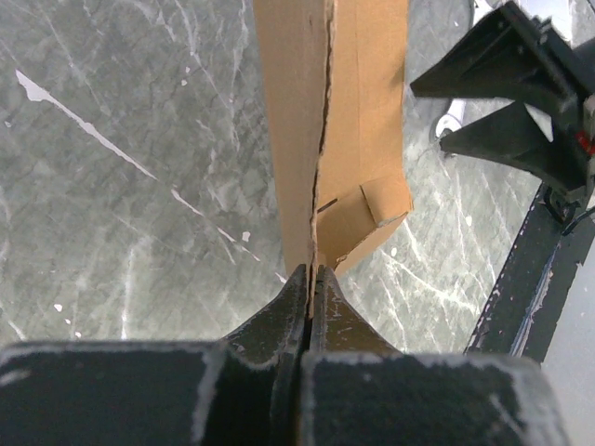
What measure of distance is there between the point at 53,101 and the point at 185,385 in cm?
29.1

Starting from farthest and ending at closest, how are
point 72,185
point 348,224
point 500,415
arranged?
point 348,224, point 72,185, point 500,415

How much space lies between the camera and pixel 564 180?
0.933 ft

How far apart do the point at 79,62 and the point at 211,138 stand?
9.5cm

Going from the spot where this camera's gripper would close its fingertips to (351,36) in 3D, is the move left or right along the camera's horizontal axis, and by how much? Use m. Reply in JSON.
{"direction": "right", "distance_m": 0.030}

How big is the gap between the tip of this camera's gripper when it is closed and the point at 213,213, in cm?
17.2

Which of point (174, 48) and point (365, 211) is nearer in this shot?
point (174, 48)

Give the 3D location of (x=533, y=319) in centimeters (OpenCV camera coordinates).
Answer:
(27.4, 11.2, 44.1)

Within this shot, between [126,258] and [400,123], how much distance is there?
24.1 cm

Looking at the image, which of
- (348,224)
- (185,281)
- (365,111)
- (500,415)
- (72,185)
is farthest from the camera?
(348,224)

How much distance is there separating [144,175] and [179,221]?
4.0 centimetres

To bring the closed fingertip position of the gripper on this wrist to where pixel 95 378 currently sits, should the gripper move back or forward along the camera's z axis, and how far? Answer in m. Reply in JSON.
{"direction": "back", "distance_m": 0.115}

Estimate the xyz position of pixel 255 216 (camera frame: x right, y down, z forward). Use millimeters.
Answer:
(-32, -5, 318)

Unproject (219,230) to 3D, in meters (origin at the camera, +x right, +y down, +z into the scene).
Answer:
(-0.057, 0.006, 0.306)

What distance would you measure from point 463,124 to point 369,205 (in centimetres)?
16.2

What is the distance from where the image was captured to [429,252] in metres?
0.389

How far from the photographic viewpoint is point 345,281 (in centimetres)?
34.7

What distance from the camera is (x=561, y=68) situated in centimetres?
24.5

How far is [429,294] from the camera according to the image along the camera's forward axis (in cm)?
38.5

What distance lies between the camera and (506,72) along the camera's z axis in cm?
25.3

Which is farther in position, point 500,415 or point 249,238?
point 249,238

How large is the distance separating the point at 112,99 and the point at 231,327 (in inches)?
7.07

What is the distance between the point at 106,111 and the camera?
28.1 cm

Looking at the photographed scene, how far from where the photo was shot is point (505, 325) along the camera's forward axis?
16.75 inches

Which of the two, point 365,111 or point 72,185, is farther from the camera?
point 365,111

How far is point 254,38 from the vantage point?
1.075ft

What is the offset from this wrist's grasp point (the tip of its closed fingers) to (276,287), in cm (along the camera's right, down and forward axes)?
(-2.3, 3.3, 17.2)
